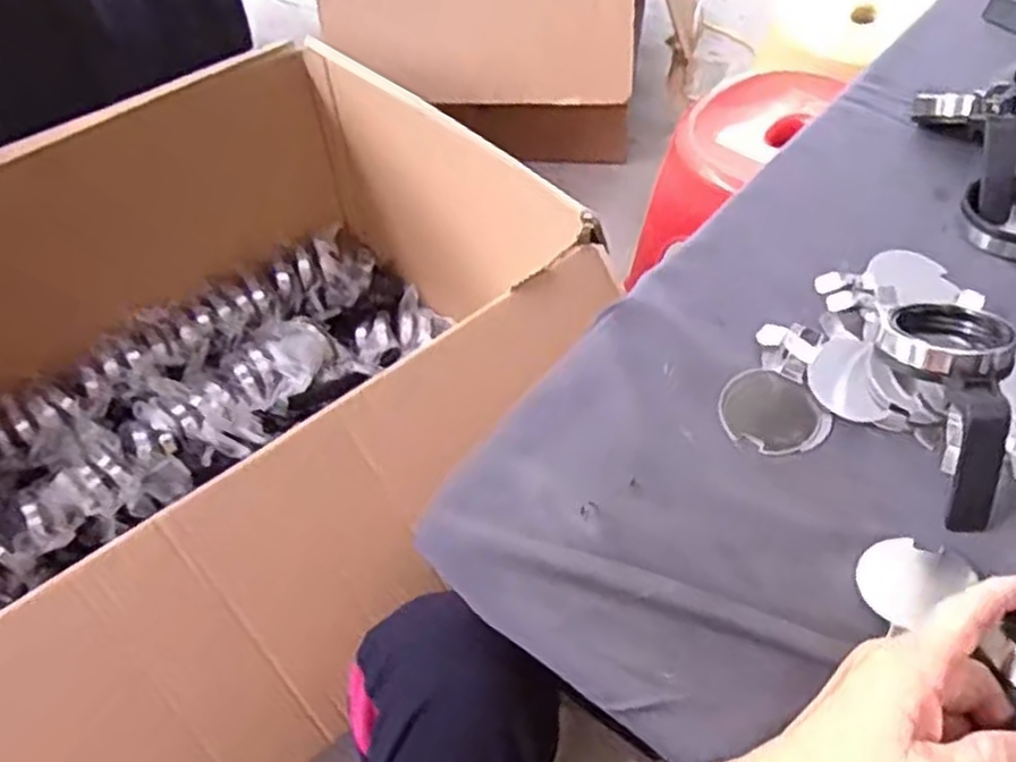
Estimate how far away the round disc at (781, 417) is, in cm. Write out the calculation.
Edge pixels: (718, 416), (831, 416)
Physical span ≈ 6.6 cm
Span in pixels = 831 − 718 = 113 px
Focal length ≈ 850 px
Distance = focal length × physical span ÷ span in pixels = 850 × 6.6 ÷ 113 = 49.6 cm
